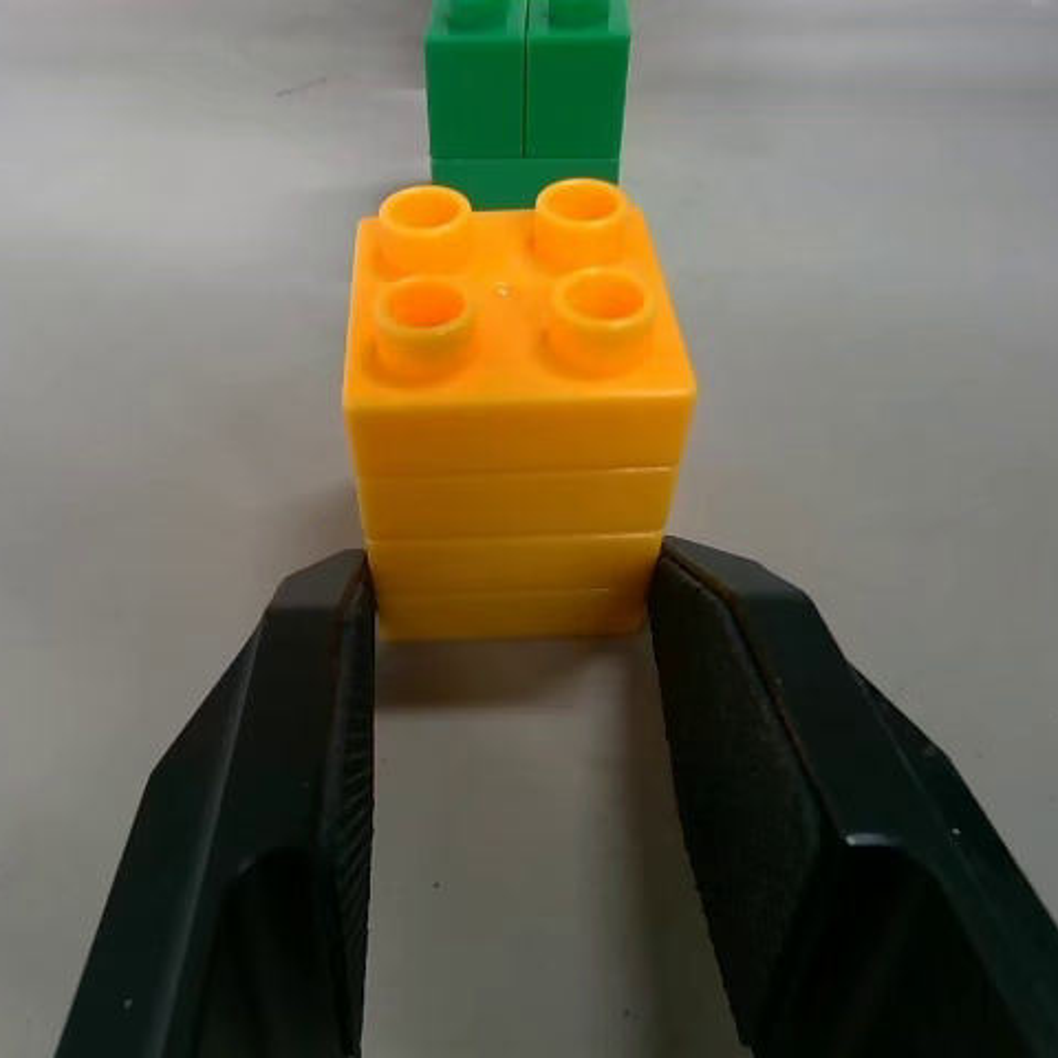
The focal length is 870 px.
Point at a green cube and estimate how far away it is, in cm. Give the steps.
Location: (576, 45)
Edge pixels: (528, 77), (627, 80)
Size in the image = √((627 − 528)² + (80 − 77)²) = 99 px
Real size ≈ 1.6 cm
Distance = focal length × real size / size in the image = 870 × 1.6 / 99 = 14.1 cm
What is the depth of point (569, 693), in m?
0.096
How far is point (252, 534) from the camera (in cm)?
11.1
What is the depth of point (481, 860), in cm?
8.6
